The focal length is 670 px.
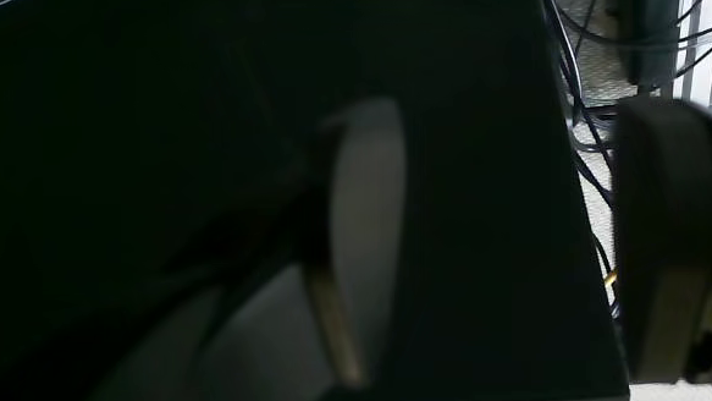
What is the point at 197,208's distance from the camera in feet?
1.200

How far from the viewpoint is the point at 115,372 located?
0.069 metres

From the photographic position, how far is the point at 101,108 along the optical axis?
458mm

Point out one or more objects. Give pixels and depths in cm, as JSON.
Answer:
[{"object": "black box", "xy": [219, 137], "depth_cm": 41.1}]

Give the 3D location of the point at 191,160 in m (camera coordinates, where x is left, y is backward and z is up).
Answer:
(0.086, -0.400, 0.022)

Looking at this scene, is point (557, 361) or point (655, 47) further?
point (655, 47)

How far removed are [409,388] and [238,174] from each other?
0.172m

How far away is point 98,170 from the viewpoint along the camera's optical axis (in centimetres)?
41.0

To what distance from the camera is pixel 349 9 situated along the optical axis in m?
0.518

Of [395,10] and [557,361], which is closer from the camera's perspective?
[557,361]

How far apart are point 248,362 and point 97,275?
28.1cm

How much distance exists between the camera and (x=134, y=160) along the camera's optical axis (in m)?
0.410

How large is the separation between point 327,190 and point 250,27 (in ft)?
1.441

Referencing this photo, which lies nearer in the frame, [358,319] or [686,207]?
[686,207]

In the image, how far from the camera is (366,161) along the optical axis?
106mm

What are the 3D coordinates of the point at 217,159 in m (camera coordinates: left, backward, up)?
(0.071, -0.395, 0.023)

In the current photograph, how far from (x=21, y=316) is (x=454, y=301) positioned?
19.1 cm

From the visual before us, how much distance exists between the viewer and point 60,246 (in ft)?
1.202
